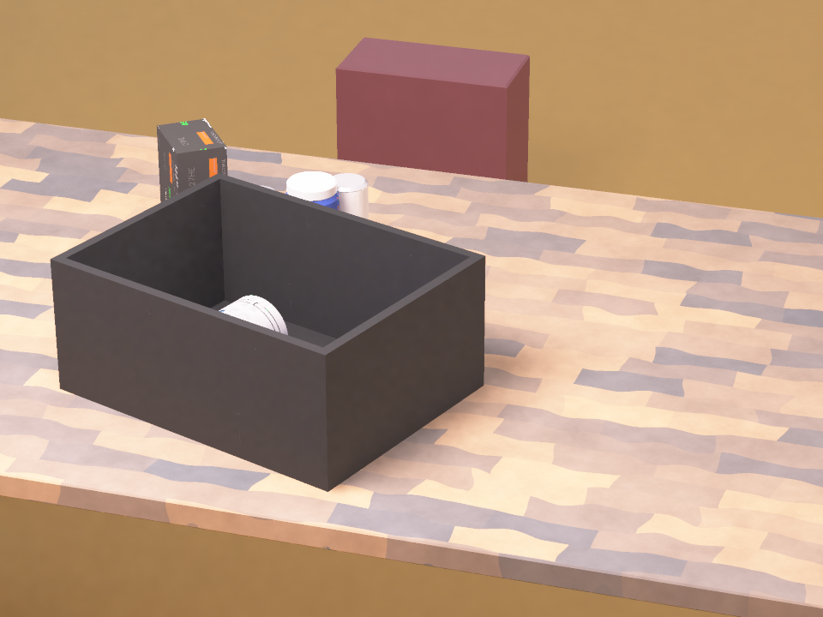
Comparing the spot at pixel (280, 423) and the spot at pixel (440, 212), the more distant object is the spot at pixel (440, 212).
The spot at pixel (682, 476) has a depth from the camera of 2.81 m.
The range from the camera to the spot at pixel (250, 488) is 2.79 m.
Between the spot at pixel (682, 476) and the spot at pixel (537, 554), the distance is 0.23 m.
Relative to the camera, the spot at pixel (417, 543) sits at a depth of 2.69 m.
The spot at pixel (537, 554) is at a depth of 2.67 m.
